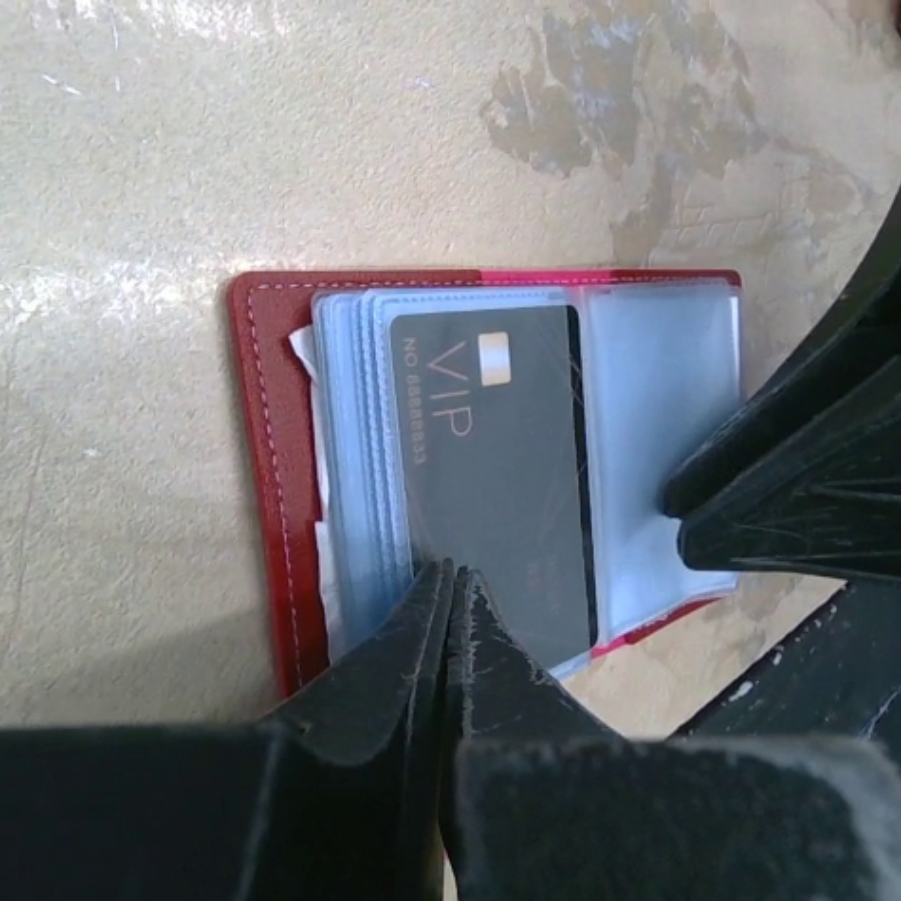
Q1. The black card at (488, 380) sideways from the fingers: how far?
A1. right 0.3 in

Q2. How far forward along the gripper's pointing direction does the black card sit relative to the gripper's fingertips?
A2. 1.5 in

